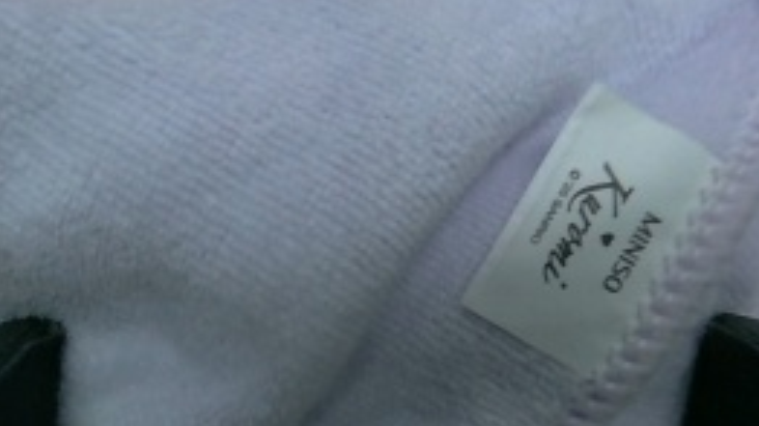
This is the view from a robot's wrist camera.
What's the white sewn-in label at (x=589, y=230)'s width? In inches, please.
Best guess: 0.8 in.
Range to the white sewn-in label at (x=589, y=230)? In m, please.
Depth: 0.085 m.
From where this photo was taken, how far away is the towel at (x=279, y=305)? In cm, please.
It's 7.8 cm away.
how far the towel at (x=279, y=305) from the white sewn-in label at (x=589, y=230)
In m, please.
Looks like 0.043 m.
